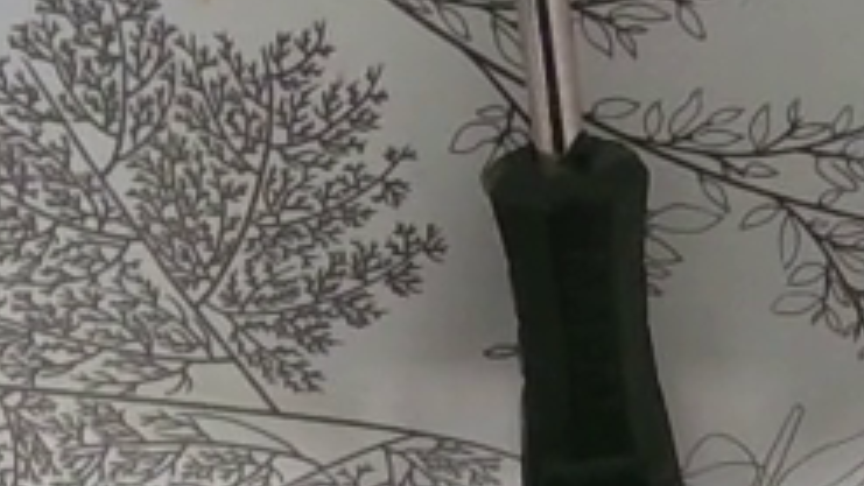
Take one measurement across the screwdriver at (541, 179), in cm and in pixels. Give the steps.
True size: about 1.5 cm
Opposite edges: (488, 186), (641, 168)
Size in pixels = sqrt((641 - 488)^2 + (186 - 168)^2) = 154 px
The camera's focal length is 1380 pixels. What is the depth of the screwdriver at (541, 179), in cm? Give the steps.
Distance from the camera = focal length * true size / size in pixels = 1380 * 1.5 / 154 = 13.4 cm
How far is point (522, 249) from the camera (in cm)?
13.3
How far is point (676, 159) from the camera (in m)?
0.139
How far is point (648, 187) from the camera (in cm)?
14.0
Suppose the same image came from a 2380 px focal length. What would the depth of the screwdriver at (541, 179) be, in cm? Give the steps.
Distance from the camera = focal length * true size / size in pixels = 2380 * 1.5 / 154 = 23.2 cm
